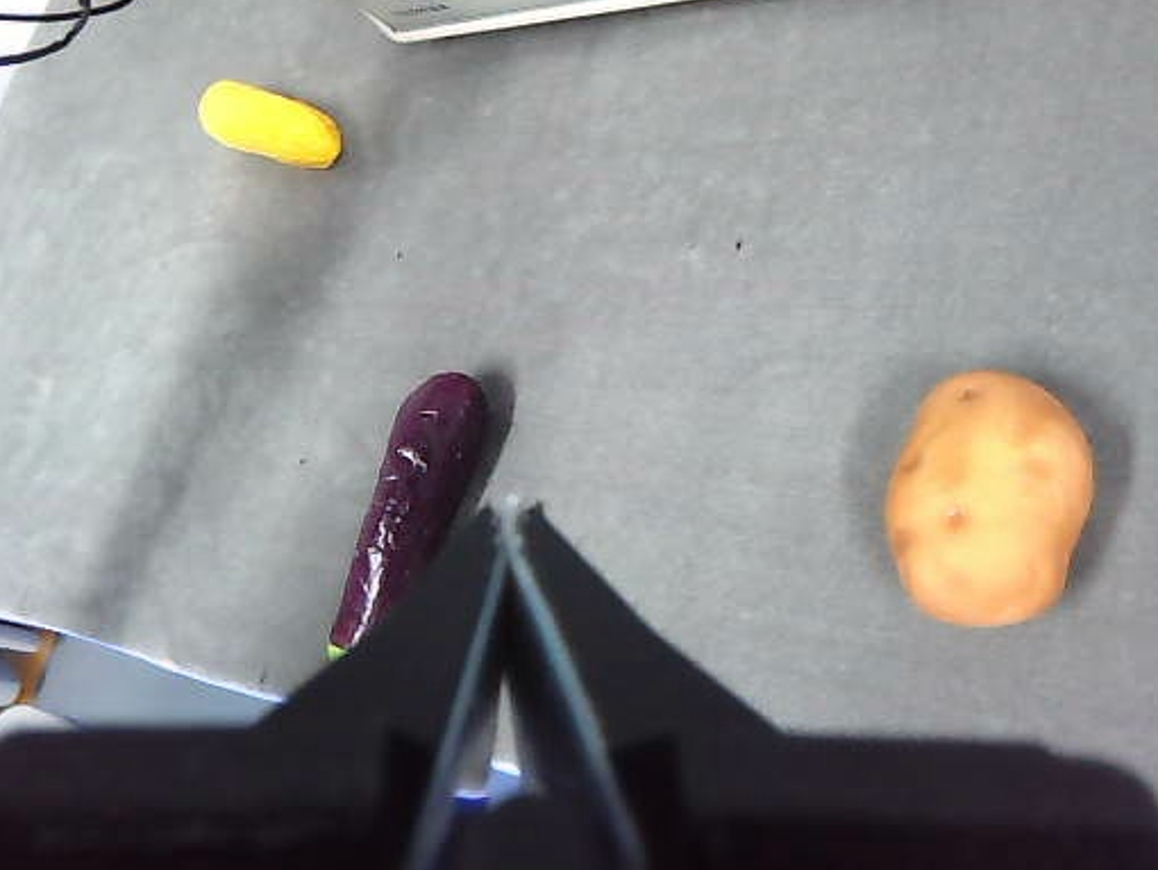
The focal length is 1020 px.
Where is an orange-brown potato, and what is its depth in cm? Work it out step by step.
Position in the image: (993, 496)
Endpoints: (947, 620), (1029, 379)
Size in pixels = √((1029 - 947)² + (620 - 379)²) = 255 px
True size ≈ 9.1 cm
Depth = focal length · true size / size in pixels = 1020 · 9.1 / 255 = 36.4 cm
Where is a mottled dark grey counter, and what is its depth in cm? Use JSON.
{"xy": [682, 246], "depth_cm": 51.6}
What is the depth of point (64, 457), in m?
0.705
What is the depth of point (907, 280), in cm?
45.0
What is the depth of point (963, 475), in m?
0.354
